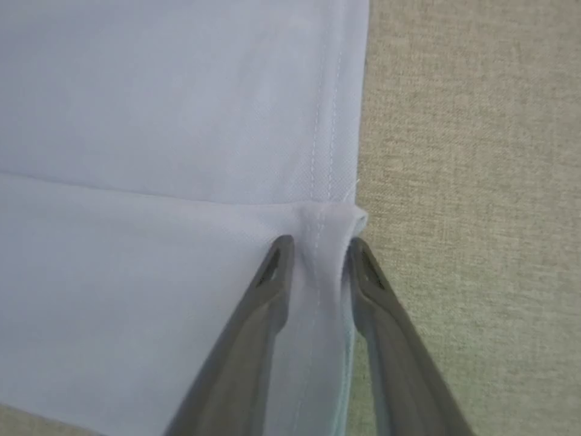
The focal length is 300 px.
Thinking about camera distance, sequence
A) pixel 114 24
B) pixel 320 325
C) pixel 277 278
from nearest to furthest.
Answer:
pixel 277 278, pixel 320 325, pixel 114 24

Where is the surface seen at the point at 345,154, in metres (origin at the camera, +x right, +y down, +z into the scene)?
(0.021, -0.023, 0.109)

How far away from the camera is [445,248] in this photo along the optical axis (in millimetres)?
103

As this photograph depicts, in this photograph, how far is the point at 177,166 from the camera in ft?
0.385

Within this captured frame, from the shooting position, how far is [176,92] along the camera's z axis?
0.396 ft

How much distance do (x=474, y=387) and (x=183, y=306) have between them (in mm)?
105

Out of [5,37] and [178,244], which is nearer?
[178,244]

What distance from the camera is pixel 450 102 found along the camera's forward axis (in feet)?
0.364

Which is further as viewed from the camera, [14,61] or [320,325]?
[14,61]

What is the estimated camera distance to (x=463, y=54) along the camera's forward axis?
0.114 metres

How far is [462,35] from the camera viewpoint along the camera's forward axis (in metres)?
0.115

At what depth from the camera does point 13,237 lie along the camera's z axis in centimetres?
12.2

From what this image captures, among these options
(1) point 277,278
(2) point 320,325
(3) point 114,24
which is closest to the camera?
(1) point 277,278

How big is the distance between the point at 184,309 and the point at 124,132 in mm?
73

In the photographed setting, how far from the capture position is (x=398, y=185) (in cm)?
10.8

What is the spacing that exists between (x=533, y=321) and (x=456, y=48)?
0.351ft

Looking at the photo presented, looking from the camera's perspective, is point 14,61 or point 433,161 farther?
point 14,61

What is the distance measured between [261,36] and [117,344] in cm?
13.1

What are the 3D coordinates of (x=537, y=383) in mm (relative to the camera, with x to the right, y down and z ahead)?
(85, 57, 95)

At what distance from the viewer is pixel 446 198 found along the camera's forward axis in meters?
0.106

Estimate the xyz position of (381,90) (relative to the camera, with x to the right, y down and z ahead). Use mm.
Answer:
(36, -50, 115)

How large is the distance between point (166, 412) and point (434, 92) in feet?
0.510

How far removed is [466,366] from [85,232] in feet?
0.484
